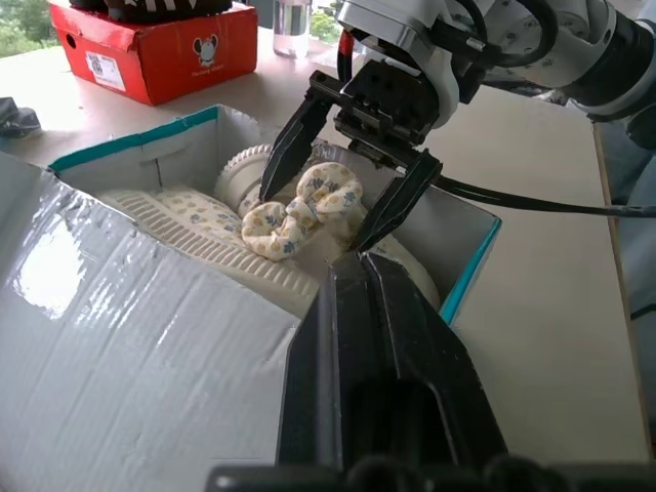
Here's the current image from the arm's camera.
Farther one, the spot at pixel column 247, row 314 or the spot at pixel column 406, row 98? The spot at pixel column 406, row 98 is further.
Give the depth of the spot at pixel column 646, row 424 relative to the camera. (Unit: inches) Estimated at 9.2 in.
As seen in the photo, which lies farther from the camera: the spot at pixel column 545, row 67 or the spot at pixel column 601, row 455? The spot at pixel column 545, row 67.
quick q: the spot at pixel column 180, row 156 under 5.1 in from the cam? no
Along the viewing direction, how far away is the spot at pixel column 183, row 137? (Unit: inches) It's 10.7 in away.
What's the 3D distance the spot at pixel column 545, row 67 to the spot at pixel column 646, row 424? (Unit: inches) That's roughly 8.9 in.
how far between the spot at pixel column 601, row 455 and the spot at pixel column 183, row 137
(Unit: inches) 12.4 in
